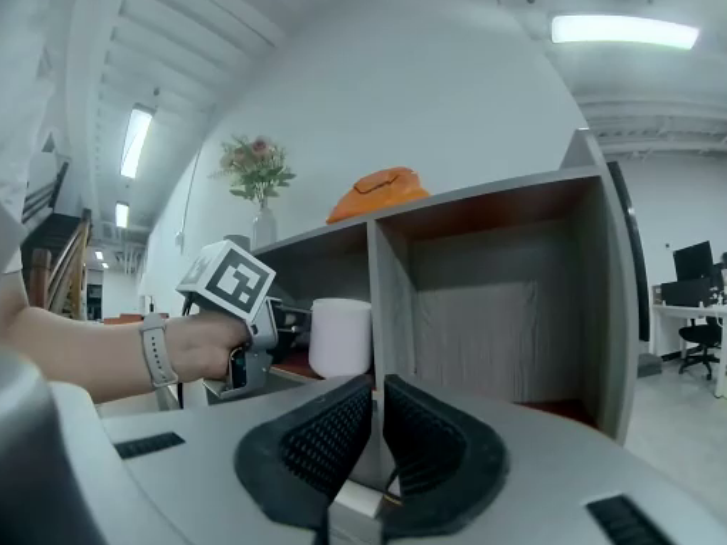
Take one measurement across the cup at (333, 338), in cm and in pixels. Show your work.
Physical span ≈ 7.2 cm
Edge pixels: (310, 338), (370, 338)
Apparent span = 370 - 310 = 60 px
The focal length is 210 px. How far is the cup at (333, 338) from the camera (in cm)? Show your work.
Depth = focal length × physical span / apparent span = 210 × 7.2 / 60 = 25.2 cm
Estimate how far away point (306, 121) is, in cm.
57.7
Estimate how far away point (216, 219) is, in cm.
85.9
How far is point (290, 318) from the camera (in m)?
0.25
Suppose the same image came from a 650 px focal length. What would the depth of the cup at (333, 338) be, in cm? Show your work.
Depth = focal length × physical span / apparent span = 650 × 7.2 / 60 = 78.0 cm
